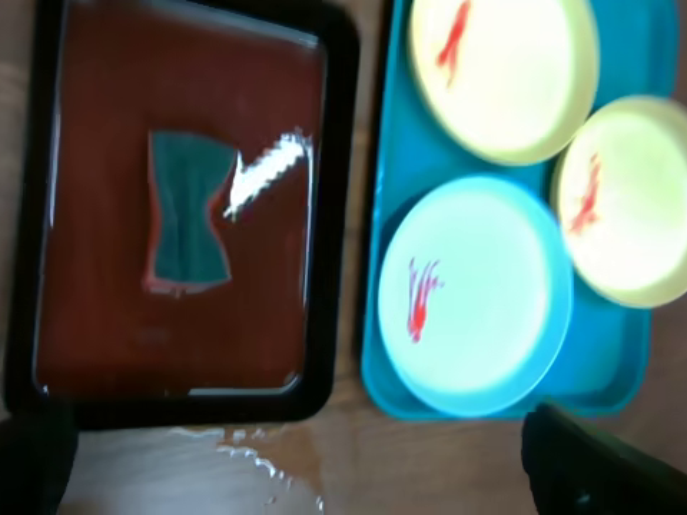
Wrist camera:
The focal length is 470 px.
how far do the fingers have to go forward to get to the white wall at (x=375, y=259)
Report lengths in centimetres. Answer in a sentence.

This image doesn't seem to have a white wall in it.

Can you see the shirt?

No.

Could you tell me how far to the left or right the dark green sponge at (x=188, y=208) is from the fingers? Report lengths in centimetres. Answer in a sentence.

The side offset from the fingertips to the dark green sponge at (x=188, y=208) works out to 7.0 cm to the left.

